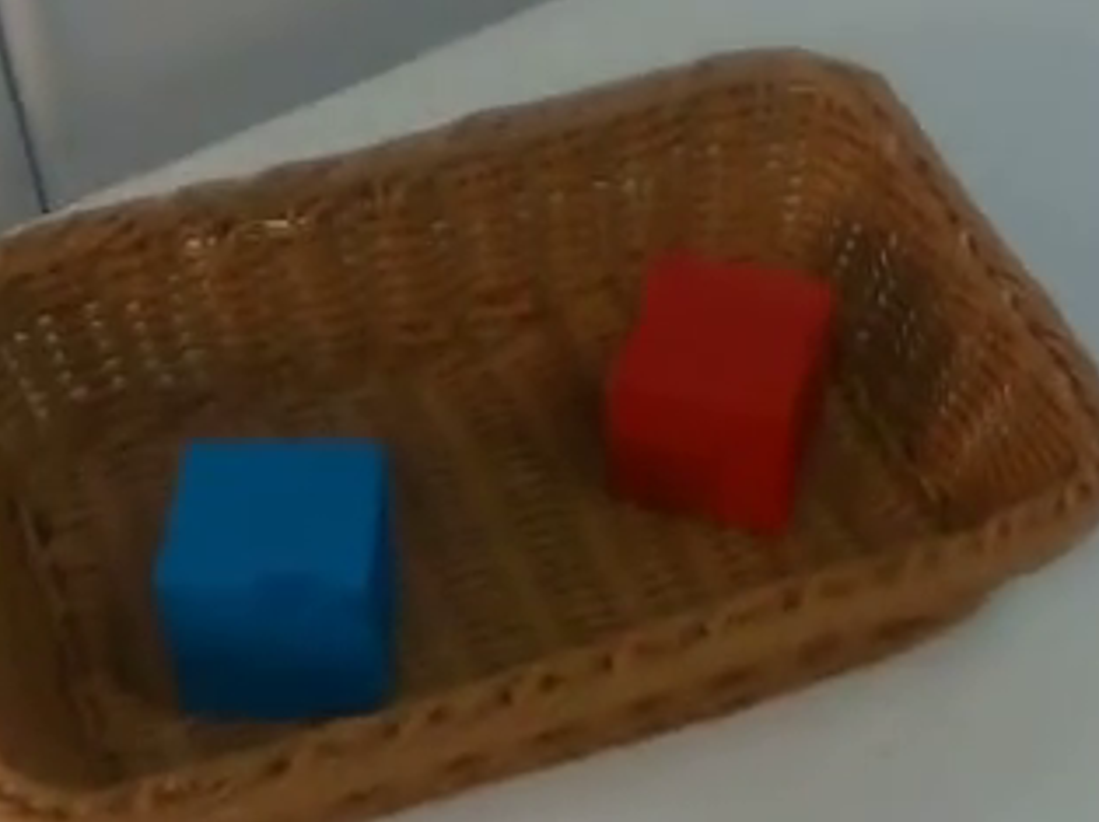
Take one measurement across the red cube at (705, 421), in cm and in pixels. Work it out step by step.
True size: about 6.8 cm
Edge pixels: (683, 513), (744, 261)
Apparent size = sqrt((744 - 683)^2 + (513 - 261)^2) = 259 px
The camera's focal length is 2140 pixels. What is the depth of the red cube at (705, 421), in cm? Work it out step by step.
Depth = focal length * true size / apparent size = 2140 * 6.8 / 259 = 56.2 cm
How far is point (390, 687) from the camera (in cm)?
54.1
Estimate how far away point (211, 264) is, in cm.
57.8
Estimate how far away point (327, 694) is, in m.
0.527
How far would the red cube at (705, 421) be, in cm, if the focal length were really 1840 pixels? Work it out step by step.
Depth = focal length * true size / apparent size = 1840 * 6.8 / 259 = 48.3 cm
